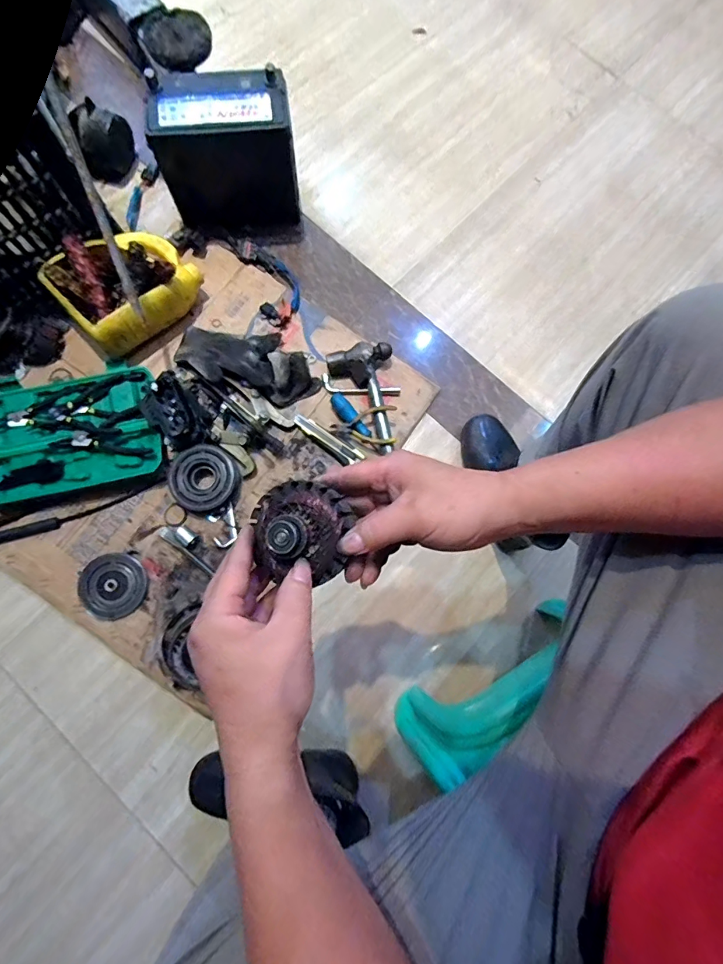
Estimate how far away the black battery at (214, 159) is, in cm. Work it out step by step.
Endpoints: (233, 70), (233, 233)
True size: about 30.0 cm
Size in the image = 233 - 70 = 163 px
Focal length: about 440 px
Depth = focal length * true size / size in the image = 440 * 30.0 / 163 = 81.0 cm
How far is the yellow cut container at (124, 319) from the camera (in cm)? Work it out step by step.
Endpoints: (75, 325), (173, 245)
True size: about 22.1 cm
Size in the image = sqrt((173 - 75)^2 + (325 - 245)^2) = 127 px
Depth = focal length * true size / size in the image = 440 * 22.1 / 127 = 76.6 cm
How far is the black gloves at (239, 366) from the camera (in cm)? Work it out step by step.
Endpoints: (183, 335), (321, 386)
True size: about 26.5 cm
Size in the image = sqrt((321 - 183)^2 + (386 - 335)^2) = 147 px
Depth = focal length * true size / size in the image = 440 * 26.5 / 147 = 79.3 cm
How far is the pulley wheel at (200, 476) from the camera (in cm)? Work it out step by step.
Endpoints: (167, 479), (242, 479)
True size: about 12.8 cm
Size in the image = 242 - 167 = 75 px
Depth = focal length * true size / size in the image = 440 * 12.8 / 75 = 75.1 cm
